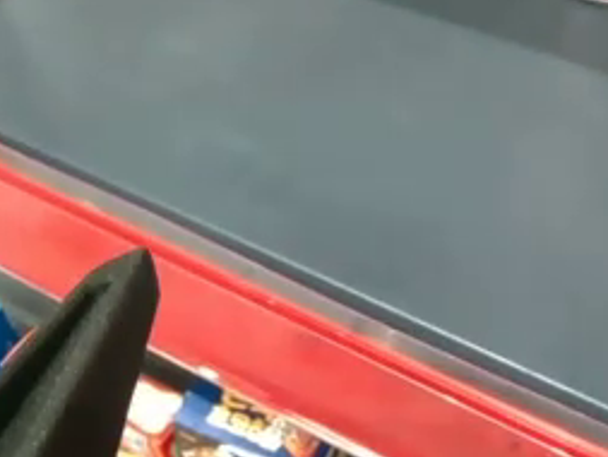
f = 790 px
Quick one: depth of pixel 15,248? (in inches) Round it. Roughly 13 in.
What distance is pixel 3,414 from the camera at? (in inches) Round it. Roughly 4 in.
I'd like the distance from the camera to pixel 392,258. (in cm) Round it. Roughly 27 cm.
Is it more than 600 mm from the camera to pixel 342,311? No.
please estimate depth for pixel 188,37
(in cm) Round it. Roughly 35 cm.
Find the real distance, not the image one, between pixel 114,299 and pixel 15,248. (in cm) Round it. Roughly 24 cm.
